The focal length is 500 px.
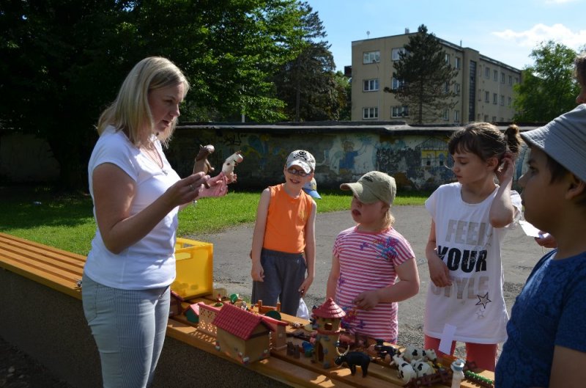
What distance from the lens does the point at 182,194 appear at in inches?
77.3

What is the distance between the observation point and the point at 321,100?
148 ft

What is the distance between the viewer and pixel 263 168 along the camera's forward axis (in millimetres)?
19984

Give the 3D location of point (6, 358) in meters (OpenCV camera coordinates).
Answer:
(-2.56, 1.47, 4.44)

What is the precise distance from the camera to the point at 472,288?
105 inches

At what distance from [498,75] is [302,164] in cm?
6693

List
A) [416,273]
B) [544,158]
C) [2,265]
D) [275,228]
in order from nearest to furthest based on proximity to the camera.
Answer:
[544,158] < [416,273] < [275,228] < [2,265]

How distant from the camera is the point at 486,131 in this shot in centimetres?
262

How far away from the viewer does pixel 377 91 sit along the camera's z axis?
54.6m

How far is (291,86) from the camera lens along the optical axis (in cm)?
4425

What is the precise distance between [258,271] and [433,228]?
140 centimetres

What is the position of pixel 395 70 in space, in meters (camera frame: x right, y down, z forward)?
(10.96, -13.11, 52.91)

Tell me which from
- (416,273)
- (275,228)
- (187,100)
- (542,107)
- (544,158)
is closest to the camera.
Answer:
(544,158)

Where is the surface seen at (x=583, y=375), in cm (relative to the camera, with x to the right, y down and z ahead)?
(62, 39, 107)

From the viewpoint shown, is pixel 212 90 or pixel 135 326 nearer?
pixel 135 326

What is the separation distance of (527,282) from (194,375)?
2.03m

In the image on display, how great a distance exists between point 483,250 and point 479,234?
89 mm

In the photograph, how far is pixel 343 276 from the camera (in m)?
2.84

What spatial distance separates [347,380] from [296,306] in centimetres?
195

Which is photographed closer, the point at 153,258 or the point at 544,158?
the point at 544,158

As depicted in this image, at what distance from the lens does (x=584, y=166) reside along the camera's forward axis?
1.13m

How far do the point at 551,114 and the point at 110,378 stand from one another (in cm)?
5843

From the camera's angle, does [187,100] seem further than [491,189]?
Yes
